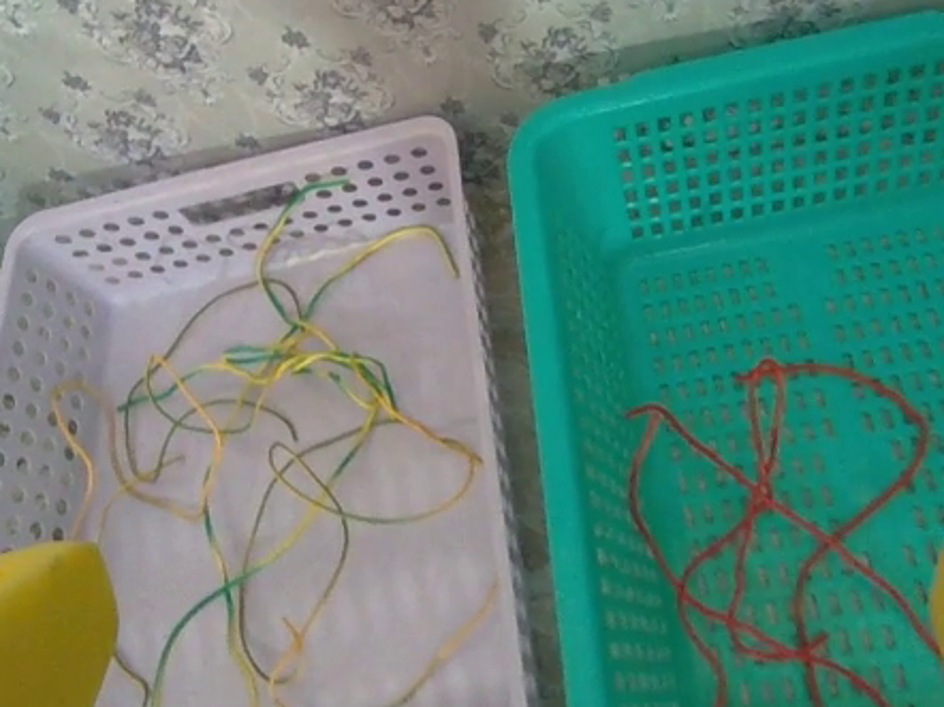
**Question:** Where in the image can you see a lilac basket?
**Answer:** 11,325

